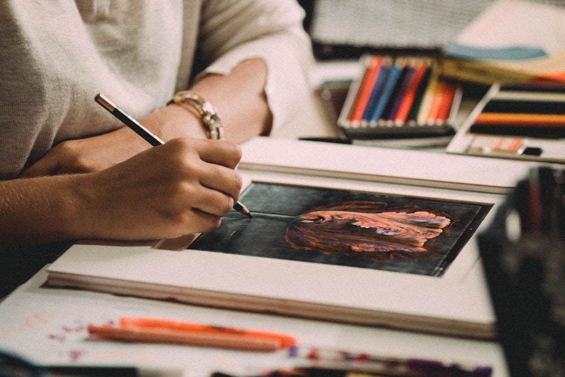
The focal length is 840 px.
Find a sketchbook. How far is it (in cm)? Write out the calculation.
Location: (329, 242)
Opposite edges: (47, 269), (485, 225)
Size in pixels = sqrt((485 - 47)**2 + (269 - 225)**2) = 440 px
Real size ~ 33.3 cm
Distance = focal length * real size / size in pixels = 840 * 33.3 / 440 = 63.6 cm
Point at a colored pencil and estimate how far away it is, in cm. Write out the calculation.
Location: (365, 89)
Opposite edges: (353, 123), (377, 56)
Size in pixels = sqrt((377 - 353)**2 + (123 - 56)**2) = 71 px
Real size ~ 7.8 cm
Distance = focal length * real size / size in pixels = 840 * 7.8 / 71 = 92.3 cm
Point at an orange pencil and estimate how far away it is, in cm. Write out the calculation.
Location: (185, 338)
Opposite edges: (88, 332), (279, 345)
Size in pixels = sqrt((279 - 88)**2 + (345 - 332)**2) = 191 px
Real size ~ 13.0 cm
Distance = focal length * real size / size in pixels = 840 * 13.0 / 191 = 57.2 cm
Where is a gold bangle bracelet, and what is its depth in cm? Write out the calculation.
Location: (203, 113)
Opposite edges: (181, 91), (223, 138)
Size in pixels = sqrt((223 - 181)**2 + (138 - 91)**2) = 63 px
Real size ~ 5.9 cm
Distance = focal length * real size / size in pixels = 840 * 5.9 / 63 = 78.7 cm
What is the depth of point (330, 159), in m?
0.75
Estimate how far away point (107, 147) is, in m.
0.74
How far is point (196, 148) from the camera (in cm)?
65.7
